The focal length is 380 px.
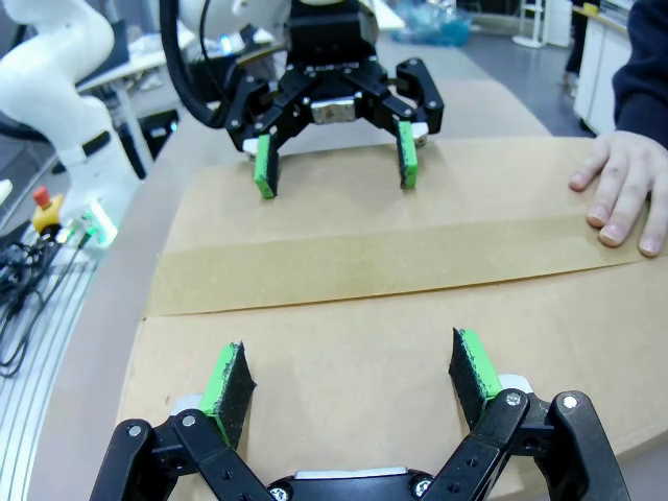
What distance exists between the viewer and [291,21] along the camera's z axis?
230 mm

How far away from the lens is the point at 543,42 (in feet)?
11.688

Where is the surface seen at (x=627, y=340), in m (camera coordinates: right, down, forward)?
(0.134, 0.037, 0.135)

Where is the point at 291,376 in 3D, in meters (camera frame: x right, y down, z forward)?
(-0.017, 0.046, 0.146)

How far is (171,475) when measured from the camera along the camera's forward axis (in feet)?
0.302

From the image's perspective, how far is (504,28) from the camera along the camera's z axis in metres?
3.825

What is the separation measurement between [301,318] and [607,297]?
0.150m

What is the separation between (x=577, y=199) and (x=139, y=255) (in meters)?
0.410

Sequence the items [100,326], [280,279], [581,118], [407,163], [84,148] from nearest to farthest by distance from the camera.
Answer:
1. [280,279]
2. [407,163]
3. [100,326]
4. [84,148]
5. [581,118]

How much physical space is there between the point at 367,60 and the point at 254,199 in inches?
5.49

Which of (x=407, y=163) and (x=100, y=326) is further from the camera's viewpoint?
(x=100, y=326)

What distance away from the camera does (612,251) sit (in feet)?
0.576

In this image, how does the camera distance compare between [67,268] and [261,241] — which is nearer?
[261,241]

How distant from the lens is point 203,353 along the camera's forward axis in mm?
156

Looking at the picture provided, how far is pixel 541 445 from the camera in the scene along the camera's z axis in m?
0.087

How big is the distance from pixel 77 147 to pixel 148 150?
122.7 centimetres

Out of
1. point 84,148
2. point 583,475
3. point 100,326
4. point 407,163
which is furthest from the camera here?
point 84,148

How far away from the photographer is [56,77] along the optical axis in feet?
1.257

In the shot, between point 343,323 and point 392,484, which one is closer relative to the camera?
point 392,484

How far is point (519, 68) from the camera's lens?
291.6 cm

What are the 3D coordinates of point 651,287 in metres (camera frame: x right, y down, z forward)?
(0.169, 0.015, 0.152)

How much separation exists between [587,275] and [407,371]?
10.9cm

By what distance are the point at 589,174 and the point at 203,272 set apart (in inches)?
10.26
